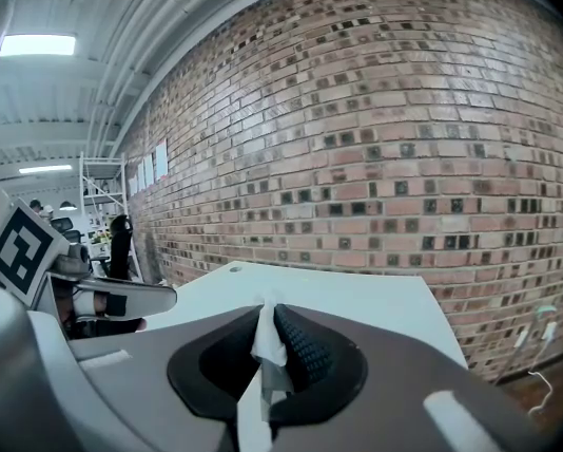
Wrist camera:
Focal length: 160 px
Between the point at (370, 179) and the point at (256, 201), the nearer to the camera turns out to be the point at (370, 179).
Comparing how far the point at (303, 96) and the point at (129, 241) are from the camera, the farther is the point at (129, 241).
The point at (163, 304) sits 130 mm from the camera.
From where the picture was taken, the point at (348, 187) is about 511 mm away.
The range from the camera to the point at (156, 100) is 1014 mm.
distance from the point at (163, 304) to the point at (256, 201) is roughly 585 mm
